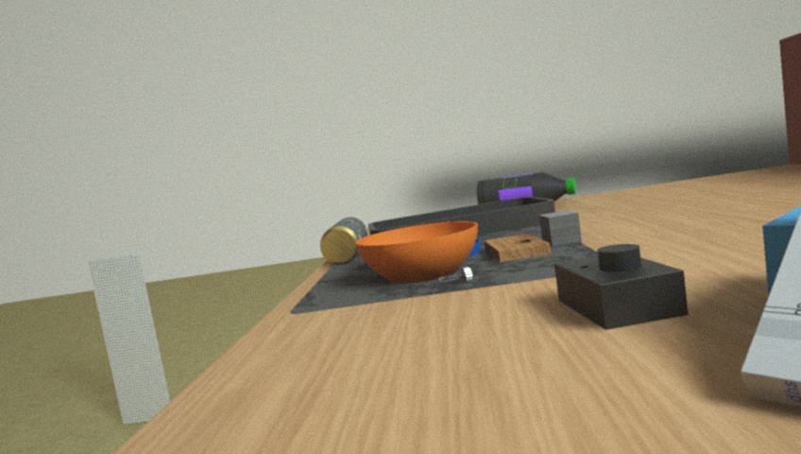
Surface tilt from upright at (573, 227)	0 deg
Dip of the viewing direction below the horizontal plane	6 deg
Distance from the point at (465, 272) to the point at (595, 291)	18.9 cm
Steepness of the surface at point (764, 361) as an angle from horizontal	30 deg
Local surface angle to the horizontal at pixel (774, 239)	90 deg
